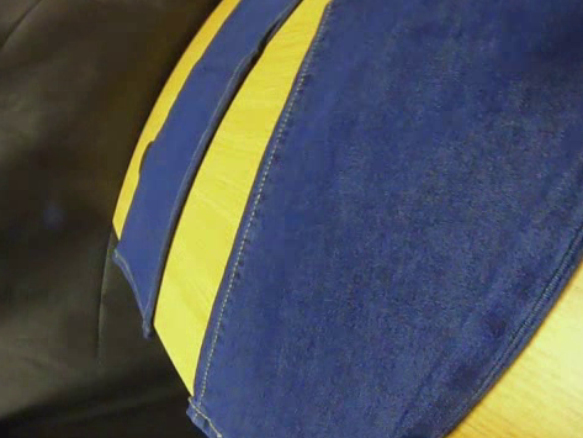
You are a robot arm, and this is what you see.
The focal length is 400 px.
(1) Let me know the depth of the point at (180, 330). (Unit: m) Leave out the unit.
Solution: 0.294
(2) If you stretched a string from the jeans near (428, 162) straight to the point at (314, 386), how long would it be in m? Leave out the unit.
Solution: 0.112
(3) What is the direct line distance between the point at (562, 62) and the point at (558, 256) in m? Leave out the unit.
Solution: 0.075
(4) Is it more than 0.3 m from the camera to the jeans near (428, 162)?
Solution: no
